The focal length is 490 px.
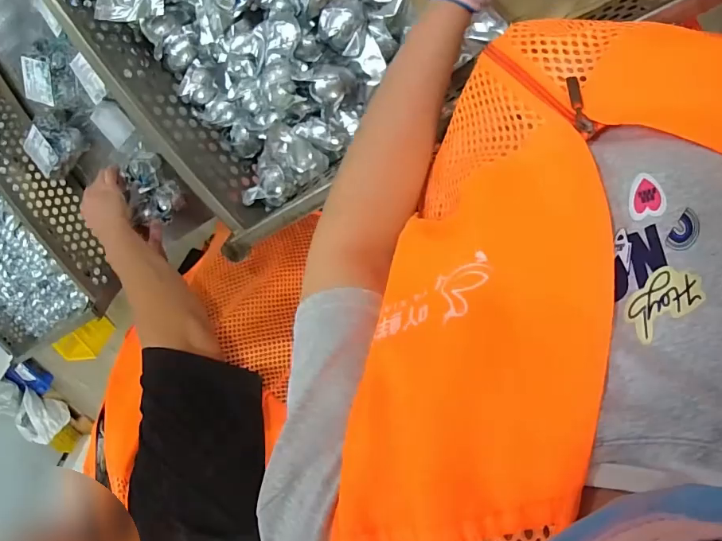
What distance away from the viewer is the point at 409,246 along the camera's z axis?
0.942 ft

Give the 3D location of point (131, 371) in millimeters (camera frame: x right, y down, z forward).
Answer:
(-279, 130, 540)

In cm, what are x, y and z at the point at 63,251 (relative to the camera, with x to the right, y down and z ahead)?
(-52.5, -1.6, 74.6)

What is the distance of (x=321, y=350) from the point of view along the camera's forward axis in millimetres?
301

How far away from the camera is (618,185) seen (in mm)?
209

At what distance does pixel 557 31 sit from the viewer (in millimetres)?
269

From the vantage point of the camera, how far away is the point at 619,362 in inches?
6.74

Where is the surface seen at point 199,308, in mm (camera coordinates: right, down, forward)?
(-192, 48, 557)

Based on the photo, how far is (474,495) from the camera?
0.180 metres

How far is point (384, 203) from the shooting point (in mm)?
358

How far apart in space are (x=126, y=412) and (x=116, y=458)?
64mm

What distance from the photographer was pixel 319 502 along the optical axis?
237 millimetres

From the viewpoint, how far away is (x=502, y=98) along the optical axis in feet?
0.942
